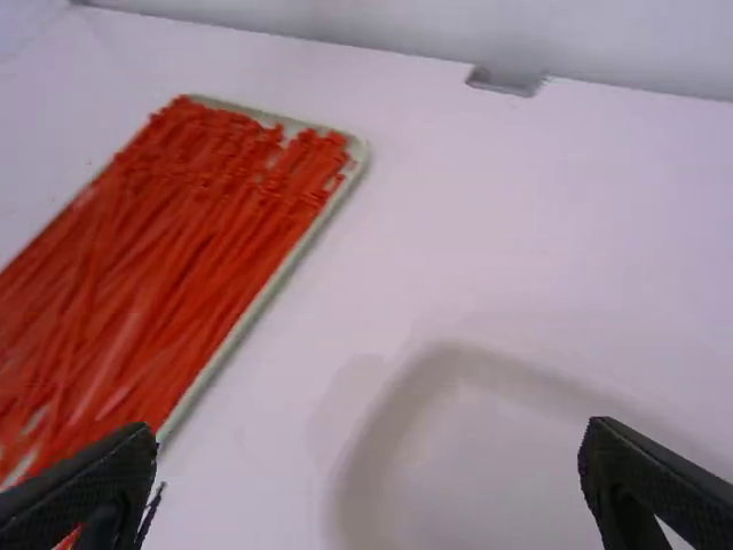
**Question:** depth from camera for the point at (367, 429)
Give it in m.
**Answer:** 0.232 m

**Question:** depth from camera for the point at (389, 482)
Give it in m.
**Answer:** 0.246 m

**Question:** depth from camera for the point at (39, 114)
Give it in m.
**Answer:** 0.564 m

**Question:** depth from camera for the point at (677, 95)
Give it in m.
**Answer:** 0.346 m

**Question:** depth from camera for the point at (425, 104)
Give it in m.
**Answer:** 0.408 m

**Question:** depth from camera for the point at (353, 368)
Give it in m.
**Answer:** 0.292 m

